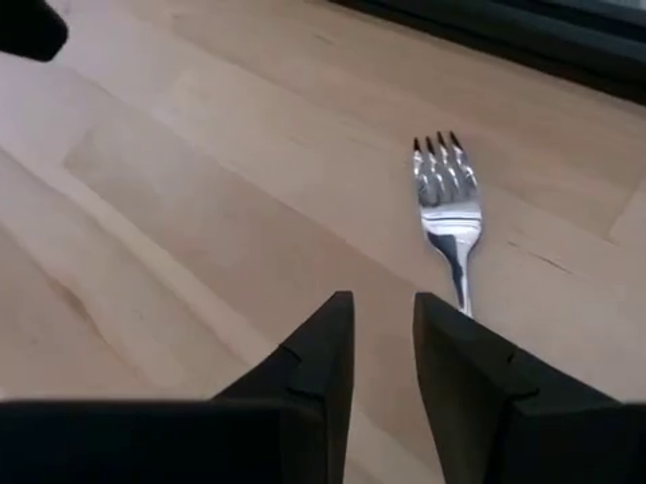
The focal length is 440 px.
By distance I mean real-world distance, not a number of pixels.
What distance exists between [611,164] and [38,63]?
336 millimetres

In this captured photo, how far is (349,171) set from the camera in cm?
18.6

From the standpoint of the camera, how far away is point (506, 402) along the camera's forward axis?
0.060 m

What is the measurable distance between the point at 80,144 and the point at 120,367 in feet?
0.439

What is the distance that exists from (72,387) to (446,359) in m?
0.180

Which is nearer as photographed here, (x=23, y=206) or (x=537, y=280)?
(x=537, y=280)

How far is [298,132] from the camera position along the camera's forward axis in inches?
7.98

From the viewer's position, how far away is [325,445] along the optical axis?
5.8 centimetres

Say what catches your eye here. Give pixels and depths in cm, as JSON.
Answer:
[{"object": "silver fork", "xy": [446, 202], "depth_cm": 16.7}]

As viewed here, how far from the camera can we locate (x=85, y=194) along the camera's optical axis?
0.235m

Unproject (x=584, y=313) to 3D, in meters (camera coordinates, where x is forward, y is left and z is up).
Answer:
(0.139, -0.086, -0.024)

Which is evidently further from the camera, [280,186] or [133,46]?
[133,46]

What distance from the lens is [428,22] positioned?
0.193 metres

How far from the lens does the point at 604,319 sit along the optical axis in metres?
0.136

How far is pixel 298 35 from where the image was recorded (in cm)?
22.4

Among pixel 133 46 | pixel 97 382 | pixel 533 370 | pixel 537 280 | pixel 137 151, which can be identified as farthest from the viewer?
pixel 133 46

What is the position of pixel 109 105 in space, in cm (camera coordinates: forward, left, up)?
(25.4, 12.2, 7.8)

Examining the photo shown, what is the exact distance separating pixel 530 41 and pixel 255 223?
0.441 feet
